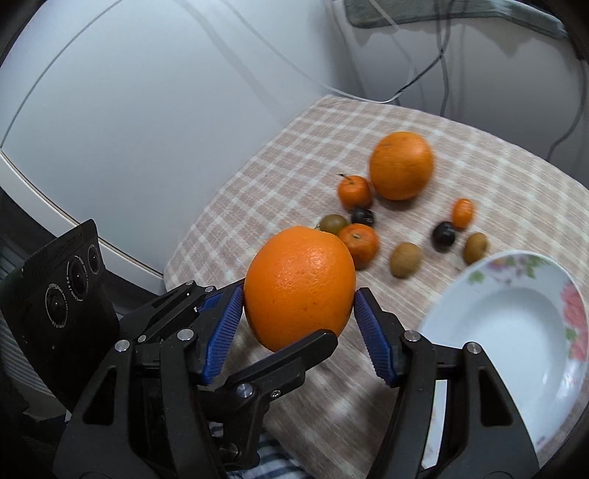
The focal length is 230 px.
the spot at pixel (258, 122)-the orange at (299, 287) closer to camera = orange at (299, 287)
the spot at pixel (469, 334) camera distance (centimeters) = 12
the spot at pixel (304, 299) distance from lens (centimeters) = 10
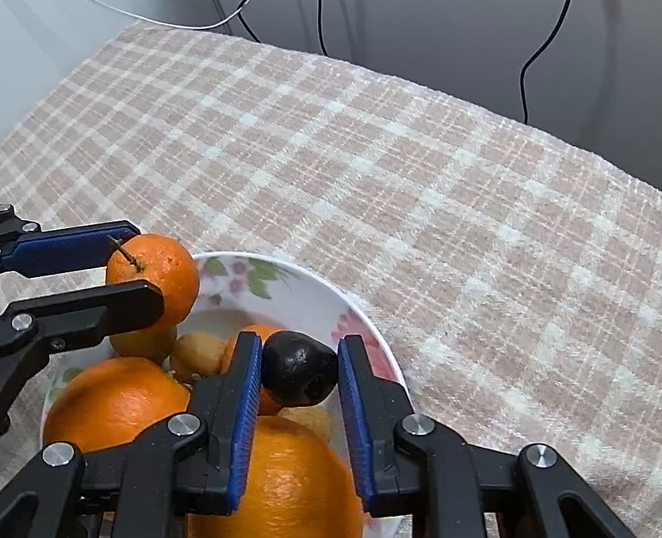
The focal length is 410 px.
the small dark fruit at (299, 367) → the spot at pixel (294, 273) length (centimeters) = 7
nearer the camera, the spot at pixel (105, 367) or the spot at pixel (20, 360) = spot at pixel (20, 360)
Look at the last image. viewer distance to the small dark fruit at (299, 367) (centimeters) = 12
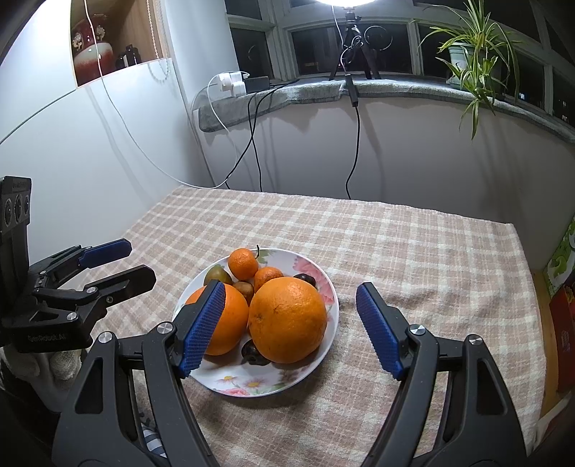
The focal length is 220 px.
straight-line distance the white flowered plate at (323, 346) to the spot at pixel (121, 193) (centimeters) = 56
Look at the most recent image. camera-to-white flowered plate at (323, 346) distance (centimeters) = 16
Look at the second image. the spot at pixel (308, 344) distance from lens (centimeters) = 12
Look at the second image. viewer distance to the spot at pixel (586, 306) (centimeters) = 18
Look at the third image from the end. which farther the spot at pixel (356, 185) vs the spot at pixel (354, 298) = spot at pixel (356, 185)
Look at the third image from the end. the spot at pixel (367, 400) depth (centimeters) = 14
